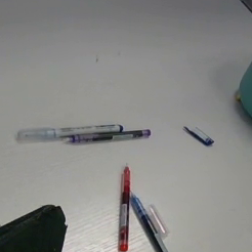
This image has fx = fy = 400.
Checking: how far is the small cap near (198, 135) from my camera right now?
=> 59.7 centimetres.
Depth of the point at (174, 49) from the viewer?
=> 73.0 centimetres.
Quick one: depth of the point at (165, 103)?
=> 63.0 centimetres.
